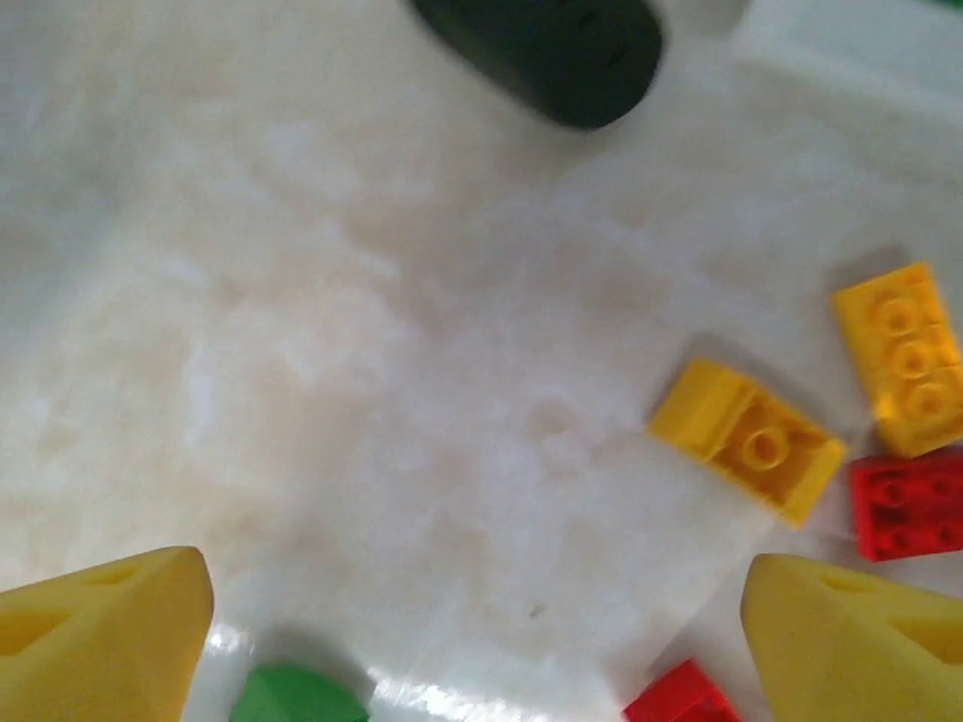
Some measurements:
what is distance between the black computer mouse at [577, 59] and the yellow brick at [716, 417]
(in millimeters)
126
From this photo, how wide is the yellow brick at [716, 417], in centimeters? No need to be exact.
3
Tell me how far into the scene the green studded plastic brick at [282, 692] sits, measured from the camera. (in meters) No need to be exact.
0.19
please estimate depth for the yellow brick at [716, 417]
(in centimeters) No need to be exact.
20
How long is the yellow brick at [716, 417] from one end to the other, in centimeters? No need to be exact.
6
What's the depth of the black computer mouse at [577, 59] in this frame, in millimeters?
193
